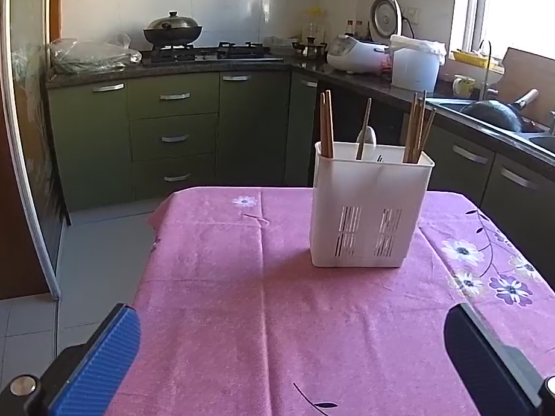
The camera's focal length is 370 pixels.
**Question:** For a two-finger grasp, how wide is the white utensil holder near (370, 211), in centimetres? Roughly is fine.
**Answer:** 14 centimetres

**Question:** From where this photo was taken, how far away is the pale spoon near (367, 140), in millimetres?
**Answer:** 472 millimetres

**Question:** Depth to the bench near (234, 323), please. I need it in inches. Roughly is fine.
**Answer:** 15 inches

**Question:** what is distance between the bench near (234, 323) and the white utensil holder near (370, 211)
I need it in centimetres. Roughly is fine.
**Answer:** 21 centimetres

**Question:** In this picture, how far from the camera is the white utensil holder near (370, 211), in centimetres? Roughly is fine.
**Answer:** 45 centimetres

